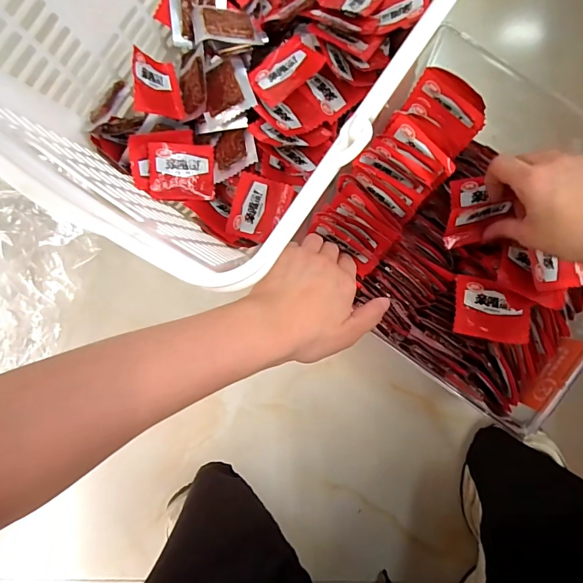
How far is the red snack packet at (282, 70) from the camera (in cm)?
41.0
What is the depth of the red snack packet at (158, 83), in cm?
41.0
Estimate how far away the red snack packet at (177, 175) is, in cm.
43.1
